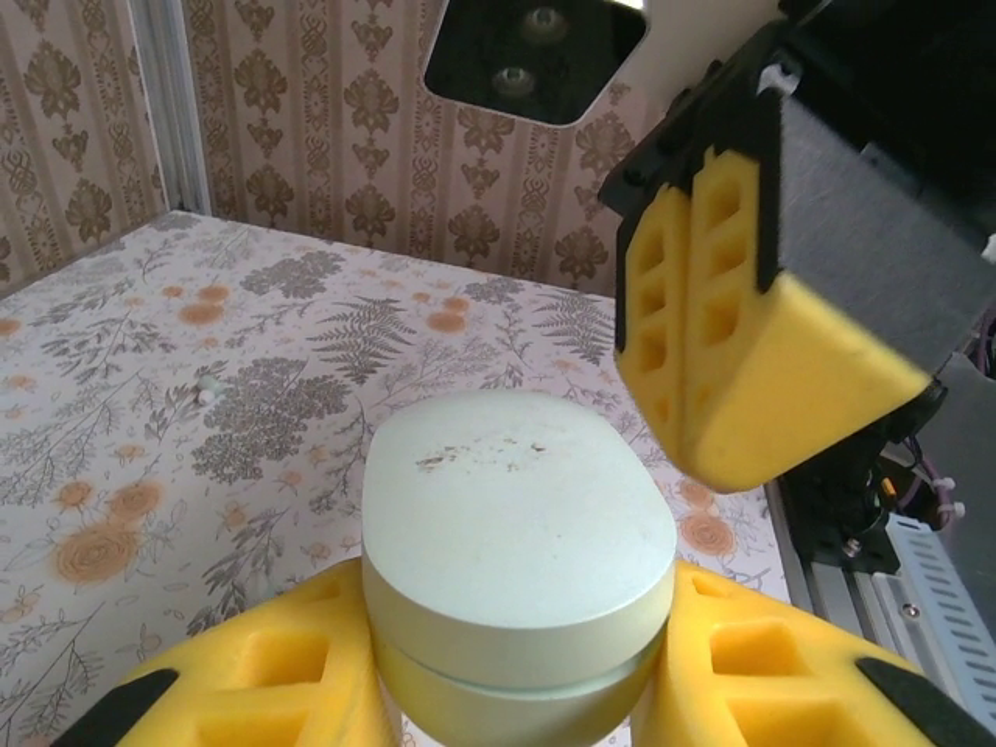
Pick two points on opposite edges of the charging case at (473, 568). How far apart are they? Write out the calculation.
Actual span ≈ 3.4 cm
Edge pixels: (363, 568), (673, 568)
Span in pixels = 673 - 363 = 310 px
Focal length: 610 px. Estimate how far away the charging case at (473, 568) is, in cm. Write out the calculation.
Depth = focal length × actual span / span in pixels = 610 × 3.4 / 310 = 6.7 cm
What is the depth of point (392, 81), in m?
0.70
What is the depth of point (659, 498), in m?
0.08
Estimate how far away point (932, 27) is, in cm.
10.9
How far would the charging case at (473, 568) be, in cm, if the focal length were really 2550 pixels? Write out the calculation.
Depth = focal length × actual span / span in pixels = 2550 × 3.4 / 310 = 28.0 cm
